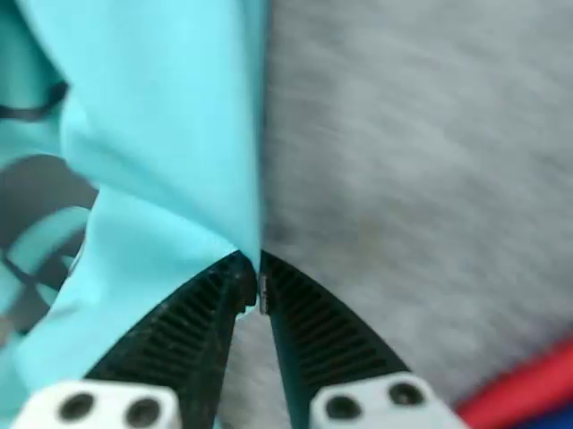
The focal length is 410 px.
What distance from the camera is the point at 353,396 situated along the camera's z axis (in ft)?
0.247

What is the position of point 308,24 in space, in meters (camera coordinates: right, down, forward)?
(0.007, -0.051, 0.112)

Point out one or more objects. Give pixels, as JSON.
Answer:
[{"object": "teal shirt", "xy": [153, 133]}]

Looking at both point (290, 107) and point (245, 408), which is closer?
point (290, 107)

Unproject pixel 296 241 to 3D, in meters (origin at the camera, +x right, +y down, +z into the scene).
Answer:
(0.006, 0.012, 0.148)

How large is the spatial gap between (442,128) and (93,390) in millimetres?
113

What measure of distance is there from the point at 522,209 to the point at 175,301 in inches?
4.54

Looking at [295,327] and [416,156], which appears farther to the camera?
[416,156]

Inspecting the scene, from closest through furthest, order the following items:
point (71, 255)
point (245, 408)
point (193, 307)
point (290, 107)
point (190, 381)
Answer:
point (190, 381)
point (193, 307)
point (290, 107)
point (71, 255)
point (245, 408)

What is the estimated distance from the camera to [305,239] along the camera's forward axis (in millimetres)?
147

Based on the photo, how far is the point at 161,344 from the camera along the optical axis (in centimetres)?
9.1

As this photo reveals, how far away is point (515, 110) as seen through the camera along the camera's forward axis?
12.1 centimetres

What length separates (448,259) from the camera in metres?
0.149

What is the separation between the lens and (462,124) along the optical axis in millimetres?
124

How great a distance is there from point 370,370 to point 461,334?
3.87 inches

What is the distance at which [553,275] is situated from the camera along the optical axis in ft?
0.492

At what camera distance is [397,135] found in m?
0.127

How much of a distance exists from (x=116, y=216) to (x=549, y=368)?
0.565ft
